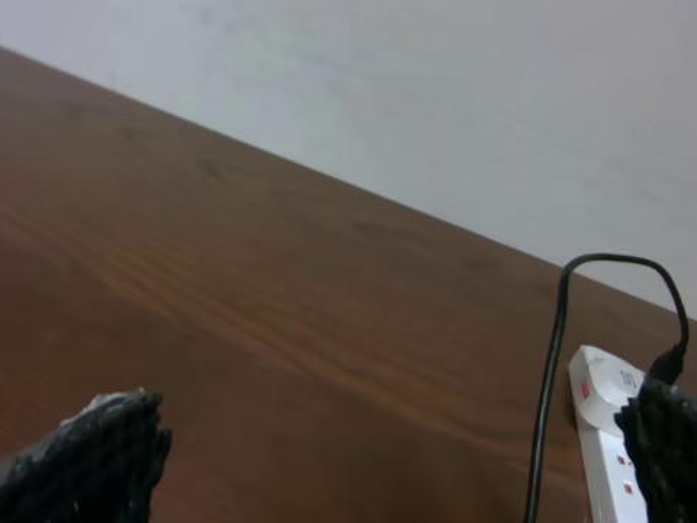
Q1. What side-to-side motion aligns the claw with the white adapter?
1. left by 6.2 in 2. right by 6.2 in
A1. 2.

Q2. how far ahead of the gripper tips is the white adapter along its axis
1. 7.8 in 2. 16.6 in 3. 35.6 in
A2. 1.

